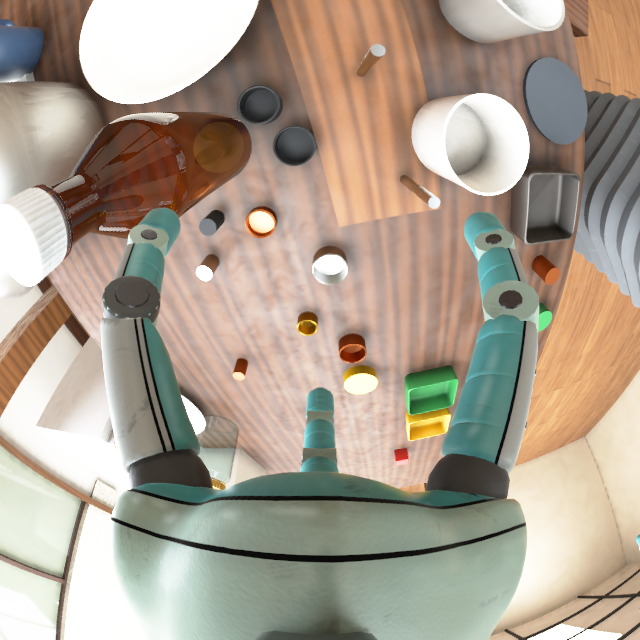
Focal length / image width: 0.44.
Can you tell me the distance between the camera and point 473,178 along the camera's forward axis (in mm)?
228

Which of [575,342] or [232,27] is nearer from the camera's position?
[232,27]

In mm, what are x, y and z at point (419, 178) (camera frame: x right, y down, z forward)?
(105, -149, 256)

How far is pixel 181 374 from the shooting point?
18.51 inches

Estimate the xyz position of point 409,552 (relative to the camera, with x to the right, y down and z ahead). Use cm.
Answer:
(1.0, 2.6, 2.2)

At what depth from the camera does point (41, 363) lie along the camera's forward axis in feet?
3.46

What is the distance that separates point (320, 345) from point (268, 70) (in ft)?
1.18

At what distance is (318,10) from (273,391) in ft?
1.80

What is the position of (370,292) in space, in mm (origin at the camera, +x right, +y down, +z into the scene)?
(65, -35, 354)

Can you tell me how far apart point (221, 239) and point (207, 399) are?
1.153 feet

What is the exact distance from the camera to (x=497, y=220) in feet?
0.31

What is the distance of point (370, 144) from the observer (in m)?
0.24

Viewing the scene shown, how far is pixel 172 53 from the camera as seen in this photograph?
0.516 feet

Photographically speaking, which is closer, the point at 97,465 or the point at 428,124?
the point at 428,124

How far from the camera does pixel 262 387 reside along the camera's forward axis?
485mm

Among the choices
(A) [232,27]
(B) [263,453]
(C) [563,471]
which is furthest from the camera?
(C) [563,471]

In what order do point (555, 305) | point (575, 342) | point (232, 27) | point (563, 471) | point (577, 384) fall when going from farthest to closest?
point (563, 471) > point (577, 384) > point (575, 342) > point (555, 305) > point (232, 27)

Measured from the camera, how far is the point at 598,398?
213.5cm

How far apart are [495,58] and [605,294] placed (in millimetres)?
2064

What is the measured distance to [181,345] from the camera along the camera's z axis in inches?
16.56

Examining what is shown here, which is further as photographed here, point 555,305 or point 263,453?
point 263,453

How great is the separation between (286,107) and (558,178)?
1.098 ft

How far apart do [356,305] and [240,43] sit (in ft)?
1.12
